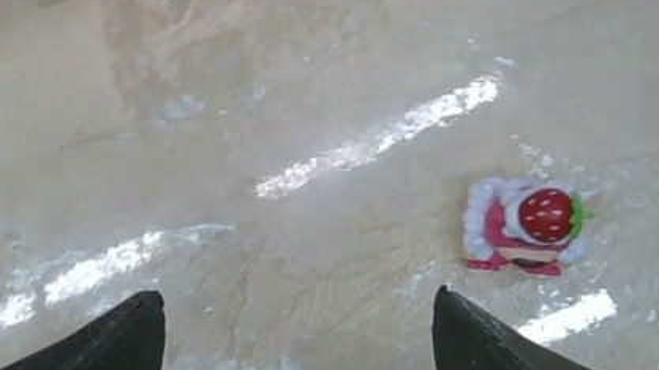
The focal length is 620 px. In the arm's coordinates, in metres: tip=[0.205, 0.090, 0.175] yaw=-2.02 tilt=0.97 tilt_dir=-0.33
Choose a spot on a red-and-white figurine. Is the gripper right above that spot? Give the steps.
Red-and-white figurine: pixel (520, 222)
Spot straight below the gripper: (355, 294)
Offset right in the picture ≈ 0.069 m
Offset up in the picture ≈ 0.029 m
Picture right, in the arm's axes = (cos(yaw), sin(yaw)) = (cos(-2.02), sin(-2.02)) = (-0.434, -0.901)
Picture up, in the arm's axes = (-sin(yaw), cos(yaw)) = (0.901, -0.434)
Move = offset right × picture right + offset up × picture up = 0.069 × (-0.434, -0.901) + 0.029 × (0.901, -0.434) = (-0.004, -0.075) m
Target = tip + move = (0.205, 0.090) + (-0.004, -0.075) = (0.201, 0.015) m
Distance to move = √((-0.004)² + (-0.075)²) = 0.075 m
Lined up (within 0.02 m)? 0.075 ≥ 0.02, so no
